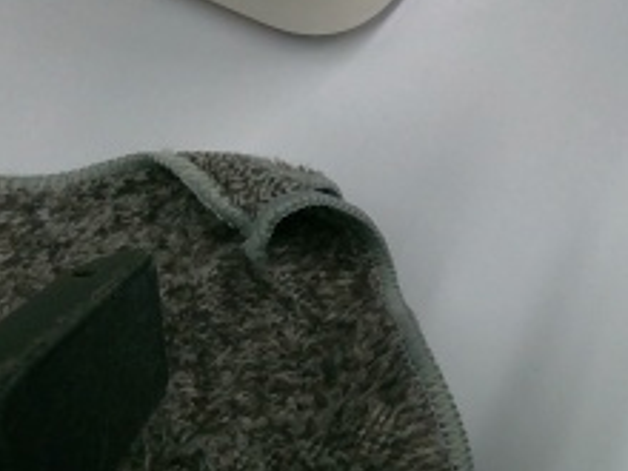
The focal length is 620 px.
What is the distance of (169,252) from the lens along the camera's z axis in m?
0.167

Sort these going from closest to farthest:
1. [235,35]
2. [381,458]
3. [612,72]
[381,458] → [612,72] → [235,35]

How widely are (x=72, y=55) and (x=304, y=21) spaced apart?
0.279ft

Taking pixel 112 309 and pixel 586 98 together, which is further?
pixel 586 98

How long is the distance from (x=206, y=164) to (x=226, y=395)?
0.188 feet

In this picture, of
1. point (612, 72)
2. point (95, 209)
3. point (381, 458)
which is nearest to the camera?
point (381, 458)

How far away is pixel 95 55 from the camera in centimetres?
23.1

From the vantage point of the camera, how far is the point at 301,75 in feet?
0.715

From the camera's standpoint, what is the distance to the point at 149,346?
92mm

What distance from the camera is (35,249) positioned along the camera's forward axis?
0.182m

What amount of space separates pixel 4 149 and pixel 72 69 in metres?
0.036

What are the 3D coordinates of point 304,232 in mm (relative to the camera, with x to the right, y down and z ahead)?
(-2, -1, 159)

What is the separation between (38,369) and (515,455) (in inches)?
5.07

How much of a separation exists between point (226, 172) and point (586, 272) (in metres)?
0.107

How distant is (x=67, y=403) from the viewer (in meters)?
0.071

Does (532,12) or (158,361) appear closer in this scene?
(158,361)

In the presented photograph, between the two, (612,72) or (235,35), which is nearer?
(612,72)

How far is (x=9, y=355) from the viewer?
67mm

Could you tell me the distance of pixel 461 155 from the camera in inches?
7.76

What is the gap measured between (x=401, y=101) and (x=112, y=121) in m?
0.097

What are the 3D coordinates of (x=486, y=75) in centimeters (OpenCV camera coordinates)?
(6.0, -5.6, 20.9)

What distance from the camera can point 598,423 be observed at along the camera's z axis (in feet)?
0.517

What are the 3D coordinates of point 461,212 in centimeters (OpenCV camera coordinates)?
(4.6, -0.7, 18.9)
